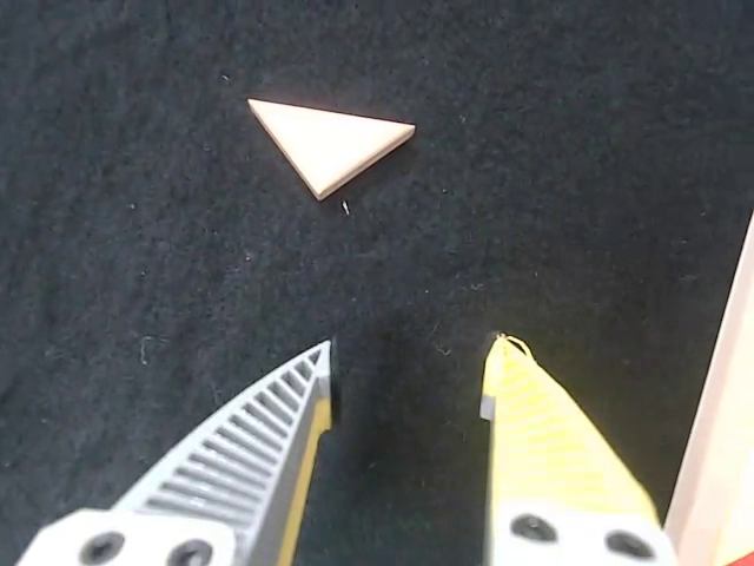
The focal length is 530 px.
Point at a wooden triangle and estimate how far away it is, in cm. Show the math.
Position in the image: (330, 142)
Opposite edges: (318, 199), (332, 112)
Apparent size = √((332 - 318)² + (199 - 112)²) = 88 px
Real size ≈ 2.7 cm
Depth = focal length × real size / apparent size = 530 × 2.7 / 88 = 16.3 cm
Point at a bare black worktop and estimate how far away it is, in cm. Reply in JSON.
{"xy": [140, 296], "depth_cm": 15.6}
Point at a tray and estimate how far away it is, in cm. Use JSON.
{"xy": [720, 436], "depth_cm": 14.7}
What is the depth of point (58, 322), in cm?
15.4
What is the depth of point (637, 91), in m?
0.169
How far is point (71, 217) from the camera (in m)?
0.159
